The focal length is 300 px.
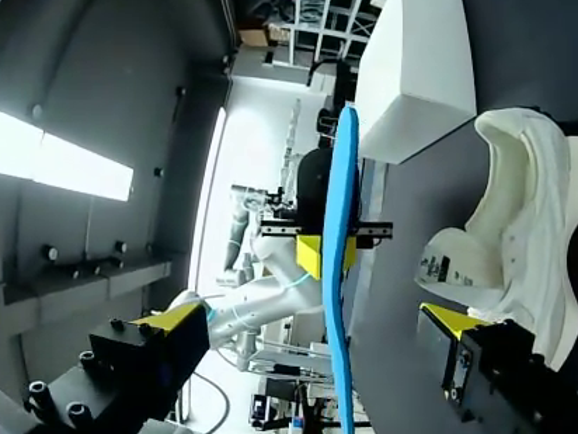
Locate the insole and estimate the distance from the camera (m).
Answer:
(338, 263), 0.167 m

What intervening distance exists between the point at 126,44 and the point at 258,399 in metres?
6.04

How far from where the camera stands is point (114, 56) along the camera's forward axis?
267.6cm

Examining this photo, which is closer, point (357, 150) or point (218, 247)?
point (357, 150)

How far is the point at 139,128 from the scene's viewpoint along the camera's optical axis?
12.390ft

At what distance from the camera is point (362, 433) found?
2.46 metres

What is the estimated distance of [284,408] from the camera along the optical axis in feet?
14.85

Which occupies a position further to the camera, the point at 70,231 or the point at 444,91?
the point at 70,231

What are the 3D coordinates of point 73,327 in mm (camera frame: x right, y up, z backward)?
(-2732, -1418, -2787)

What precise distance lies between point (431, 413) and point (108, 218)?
4105 millimetres

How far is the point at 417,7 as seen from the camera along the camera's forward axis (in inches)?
15.11

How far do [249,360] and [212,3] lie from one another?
175.73 inches

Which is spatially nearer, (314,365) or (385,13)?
(385,13)

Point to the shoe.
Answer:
(521, 236)

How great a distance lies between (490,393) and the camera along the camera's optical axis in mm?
49

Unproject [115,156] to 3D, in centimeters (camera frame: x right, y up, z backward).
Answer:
(-231.4, 75.9, -336.9)

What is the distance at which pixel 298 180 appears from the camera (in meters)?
0.32

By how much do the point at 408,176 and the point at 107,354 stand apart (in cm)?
70.1

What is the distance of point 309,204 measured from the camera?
314 mm
